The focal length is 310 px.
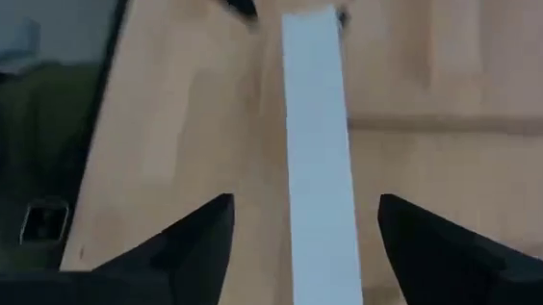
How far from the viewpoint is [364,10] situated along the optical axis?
1.095 ft

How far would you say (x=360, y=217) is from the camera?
28.5cm

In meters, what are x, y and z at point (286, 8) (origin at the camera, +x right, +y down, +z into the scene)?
(0.017, -0.167, 0.361)

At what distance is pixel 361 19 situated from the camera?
332mm

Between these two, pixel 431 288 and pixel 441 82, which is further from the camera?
pixel 441 82

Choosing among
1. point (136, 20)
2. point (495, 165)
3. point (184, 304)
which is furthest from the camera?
point (136, 20)

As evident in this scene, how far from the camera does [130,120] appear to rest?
1.258ft

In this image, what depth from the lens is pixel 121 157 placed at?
37.4 cm

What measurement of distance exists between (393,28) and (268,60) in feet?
0.445

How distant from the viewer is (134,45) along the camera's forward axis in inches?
16.19

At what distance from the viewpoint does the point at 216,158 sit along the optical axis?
339 mm

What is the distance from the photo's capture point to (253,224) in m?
0.311

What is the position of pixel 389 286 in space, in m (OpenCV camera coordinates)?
(0.102, 0.115, 0.266)

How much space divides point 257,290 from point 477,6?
0.350 meters

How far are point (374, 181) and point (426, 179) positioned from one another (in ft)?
0.151

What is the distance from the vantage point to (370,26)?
0.327 m

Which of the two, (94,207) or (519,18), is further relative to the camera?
(94,207)

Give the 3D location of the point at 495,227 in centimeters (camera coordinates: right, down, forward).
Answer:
(18.7, 6.3, 25.4)

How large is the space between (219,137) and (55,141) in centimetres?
22.1

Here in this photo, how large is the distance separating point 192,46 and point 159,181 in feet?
0.550

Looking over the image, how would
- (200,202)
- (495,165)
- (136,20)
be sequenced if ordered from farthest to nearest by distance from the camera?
(136,20), (200,202), (495,165)

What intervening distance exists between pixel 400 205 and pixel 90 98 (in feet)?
1.401

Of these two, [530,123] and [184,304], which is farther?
[530,123]
